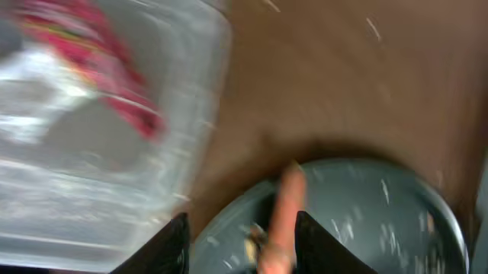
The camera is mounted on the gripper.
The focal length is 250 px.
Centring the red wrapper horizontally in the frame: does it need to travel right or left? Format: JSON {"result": "right"}
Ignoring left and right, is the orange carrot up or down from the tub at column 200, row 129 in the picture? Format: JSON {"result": "down"}
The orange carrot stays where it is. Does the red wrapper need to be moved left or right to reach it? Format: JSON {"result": "right"}
